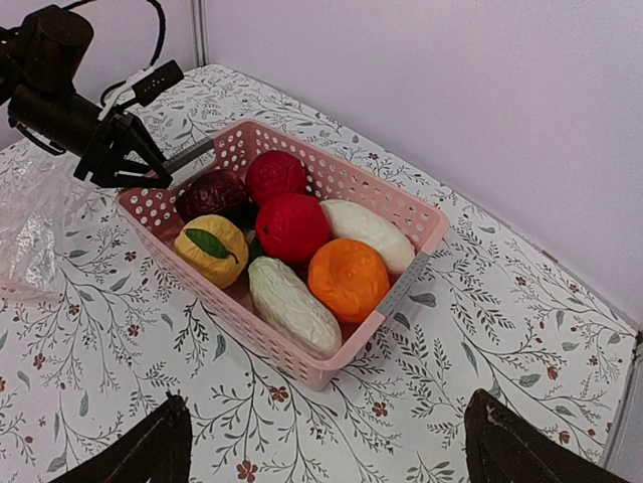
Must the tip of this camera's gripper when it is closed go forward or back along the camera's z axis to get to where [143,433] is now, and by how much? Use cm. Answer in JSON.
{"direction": "back", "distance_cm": 2.5}

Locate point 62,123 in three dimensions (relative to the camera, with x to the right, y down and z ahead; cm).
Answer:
(-25.5, -11.3, 25.5)

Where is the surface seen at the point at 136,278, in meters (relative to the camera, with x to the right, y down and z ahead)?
(-0.214, 0.045, 0.350)

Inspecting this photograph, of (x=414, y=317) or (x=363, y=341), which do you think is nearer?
(x=363, y=341)

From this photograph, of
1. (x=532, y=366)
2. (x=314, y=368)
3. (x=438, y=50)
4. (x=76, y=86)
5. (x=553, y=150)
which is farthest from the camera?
(x=76, y=86)

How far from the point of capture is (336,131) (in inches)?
23.36

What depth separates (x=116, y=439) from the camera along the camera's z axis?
229 mm

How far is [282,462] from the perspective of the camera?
238 mm

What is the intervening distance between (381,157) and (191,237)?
1.155 ft

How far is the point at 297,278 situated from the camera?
1.024 feet

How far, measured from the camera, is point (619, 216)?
331 millimetres

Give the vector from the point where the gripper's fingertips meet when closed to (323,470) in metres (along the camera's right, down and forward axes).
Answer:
(-0.001, 0.136, 0.142)

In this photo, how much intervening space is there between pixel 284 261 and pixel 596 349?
1.294ft

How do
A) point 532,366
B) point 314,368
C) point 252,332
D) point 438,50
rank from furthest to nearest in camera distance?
point 438,50, point 532,366, point 252,332, point 314,368

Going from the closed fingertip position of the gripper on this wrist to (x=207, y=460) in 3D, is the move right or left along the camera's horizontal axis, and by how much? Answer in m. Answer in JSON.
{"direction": "left", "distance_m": 0.097}

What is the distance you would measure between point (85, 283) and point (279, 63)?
22.65 inches

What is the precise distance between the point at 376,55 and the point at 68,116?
1.477ft

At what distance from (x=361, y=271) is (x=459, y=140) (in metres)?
0.29

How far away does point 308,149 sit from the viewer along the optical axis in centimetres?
39.1

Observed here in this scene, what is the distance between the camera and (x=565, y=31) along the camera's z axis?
0.28m

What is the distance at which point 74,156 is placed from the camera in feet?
1.68

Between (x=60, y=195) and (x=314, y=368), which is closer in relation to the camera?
(x=314, y=368)

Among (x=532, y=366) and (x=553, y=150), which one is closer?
(x=532, y=366)

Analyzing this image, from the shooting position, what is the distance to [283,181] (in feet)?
1.24

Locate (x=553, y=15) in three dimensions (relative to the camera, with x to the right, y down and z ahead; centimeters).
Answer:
(27.1, -26.3, 27.9)

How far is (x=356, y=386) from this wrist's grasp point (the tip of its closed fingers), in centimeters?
21.4

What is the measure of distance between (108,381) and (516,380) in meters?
0.41
